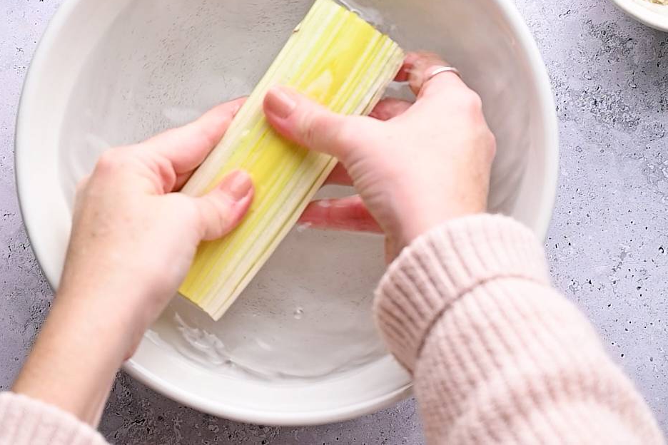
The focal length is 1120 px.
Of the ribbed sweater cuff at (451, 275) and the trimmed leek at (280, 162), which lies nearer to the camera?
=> ribbed sweater cuff
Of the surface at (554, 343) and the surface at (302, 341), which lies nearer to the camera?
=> surface at (554, 343)
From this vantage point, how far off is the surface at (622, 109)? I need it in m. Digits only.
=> 0.717
